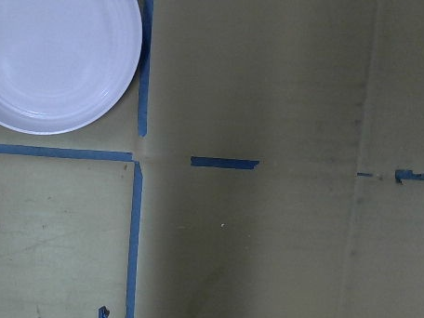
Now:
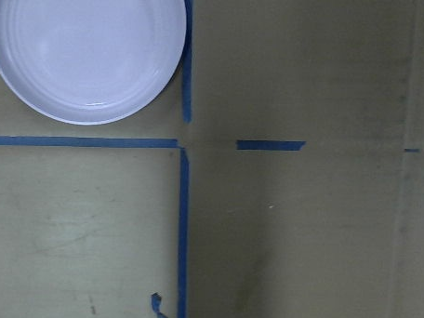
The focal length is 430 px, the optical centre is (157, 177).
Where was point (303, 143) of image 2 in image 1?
[257, 162]
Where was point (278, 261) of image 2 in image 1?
[228, 280]
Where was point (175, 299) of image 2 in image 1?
[122, 314]
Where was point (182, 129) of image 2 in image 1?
[137, 143]
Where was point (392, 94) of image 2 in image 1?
[347, 118]
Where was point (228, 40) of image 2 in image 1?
[185, 57]
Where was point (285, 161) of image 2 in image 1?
[239, 179]
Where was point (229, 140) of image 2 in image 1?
[183, 156]
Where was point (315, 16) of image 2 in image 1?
[272, 37]
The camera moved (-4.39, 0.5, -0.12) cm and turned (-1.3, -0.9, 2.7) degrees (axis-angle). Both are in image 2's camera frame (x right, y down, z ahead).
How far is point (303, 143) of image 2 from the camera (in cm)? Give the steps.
In image 1: (257, 162)
Lens distortion: small
With the camera's turn undone = (257, 162) rotated by (1.3, 0.9, -2.7) degrees = (263, 147)
Shift in x = 263 − 303 = -40 px
Pixels from centre = 263 − 157 = 106 px
Depth = (focal length × move right − pixels from centre × move ahead) ÷ shift = (430 × (-4.39) − 106 × (-0.12)) ÷ (-40) = (-1887.7 − (-12.72)) ÷ (-40) = -1874.98 ÷ (-40) = 46.9 cm
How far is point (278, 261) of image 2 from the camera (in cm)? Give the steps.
In image 1: (228, 280)
Lens distortion: small
With the camera's turn undone = (228, 280) rotated by (1.3, 0.9, -2.7) degrees = (239, 266)
Shift in x = 239 − 278 = -39 px
Pixels from centre = 239 − 157 = 82 px
Depth = (focal length × move right − pixels from centre × move ahead) ÷ shift = (430 × (-4.39) − 82 × (-0.12)) ÷ (-39) = (-1887.7 − (-9.84)) ÷ (-39) = -1877.86 ÷ (-39) = 48.2 cm
